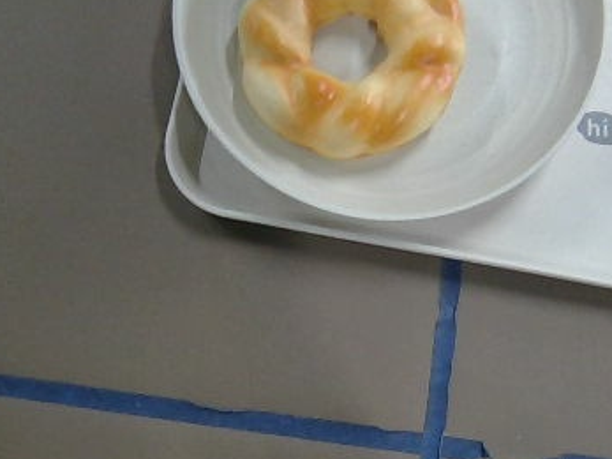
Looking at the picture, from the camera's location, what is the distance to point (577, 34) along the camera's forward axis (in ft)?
1.29

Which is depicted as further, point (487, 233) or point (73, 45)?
point (73, 45)

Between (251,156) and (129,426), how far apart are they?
136 millimetres

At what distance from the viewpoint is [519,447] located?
1.191 ft

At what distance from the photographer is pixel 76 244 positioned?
1.295ft

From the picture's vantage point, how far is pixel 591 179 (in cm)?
39.2

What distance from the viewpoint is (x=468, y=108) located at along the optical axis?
397 millimetres

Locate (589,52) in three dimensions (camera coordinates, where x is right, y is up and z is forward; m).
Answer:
(0.133, 0.083, 0.384)

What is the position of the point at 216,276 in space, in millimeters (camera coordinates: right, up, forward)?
(-42, -22, 388)

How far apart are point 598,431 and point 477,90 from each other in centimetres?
17.2

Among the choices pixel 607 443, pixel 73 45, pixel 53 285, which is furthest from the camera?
pixel 73 45

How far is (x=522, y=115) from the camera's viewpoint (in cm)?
39.3

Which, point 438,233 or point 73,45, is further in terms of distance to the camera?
point 73,45

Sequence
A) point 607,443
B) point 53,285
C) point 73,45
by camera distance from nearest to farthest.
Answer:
point 607,443 < point 53,285 < point 73,45

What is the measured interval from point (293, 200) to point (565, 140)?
5.34 inches

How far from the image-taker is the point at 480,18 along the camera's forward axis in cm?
40.9

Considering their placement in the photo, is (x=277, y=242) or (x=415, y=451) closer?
(x=415, y=451)

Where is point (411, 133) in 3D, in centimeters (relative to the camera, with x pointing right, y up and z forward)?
(4.8, 4.4, 37.5)

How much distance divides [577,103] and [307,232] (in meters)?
0.14

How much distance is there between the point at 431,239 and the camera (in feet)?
1.26

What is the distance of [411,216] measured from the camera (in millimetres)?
361

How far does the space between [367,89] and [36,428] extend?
216mm

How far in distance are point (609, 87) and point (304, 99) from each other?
0.504 feet
